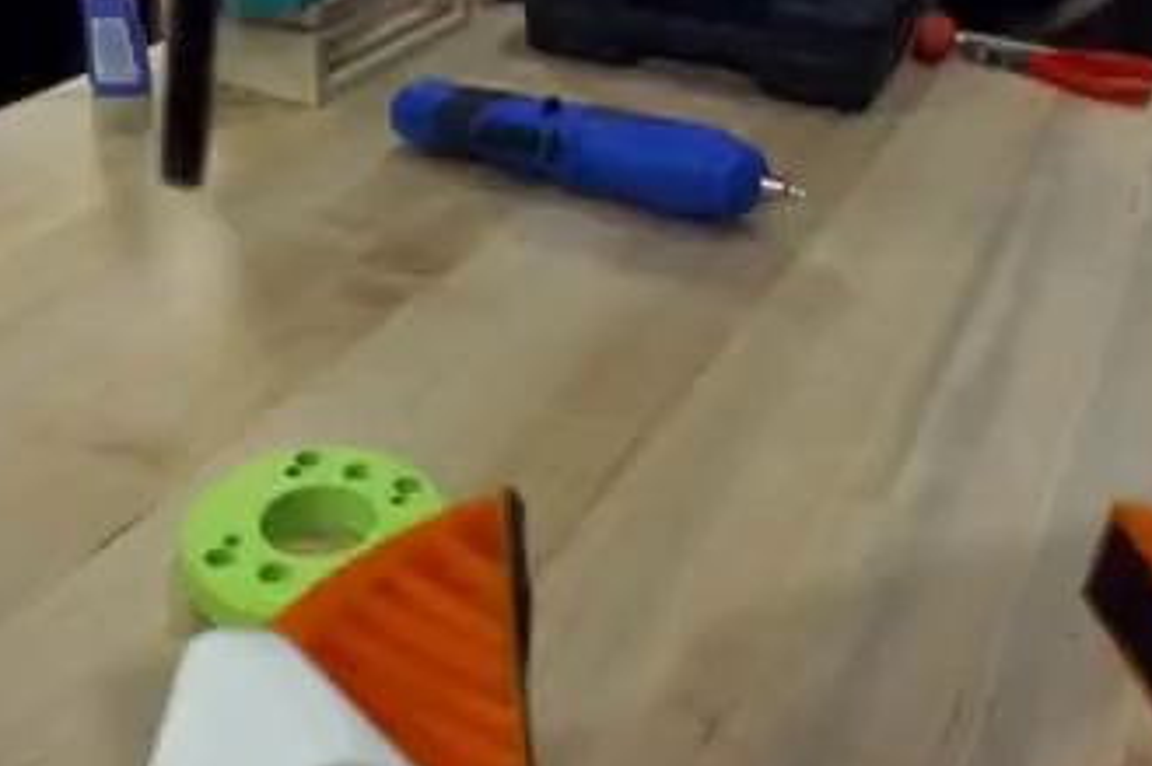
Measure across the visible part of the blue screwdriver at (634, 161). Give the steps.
Real span ≈ 22.1 cm
Endpoints: (392, 120), (796, 189)
Span in pixels = √((796 − 392)² + (189 − 120)²) = 410 px
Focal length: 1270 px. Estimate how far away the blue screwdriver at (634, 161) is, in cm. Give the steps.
Distance from the camera = focal length × real span ÷ span in pixels = 1270 × 22.1 ÷ 410 = 68.5 cm
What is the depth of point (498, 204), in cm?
66.4
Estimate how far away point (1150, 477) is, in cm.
49.7
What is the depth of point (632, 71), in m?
0.828
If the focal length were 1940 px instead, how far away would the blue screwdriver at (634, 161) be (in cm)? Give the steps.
Distance from the camera = focal length × real span ÷ span in pixels = 1940 × 22.1 ÷ 410 = 104.6 cm
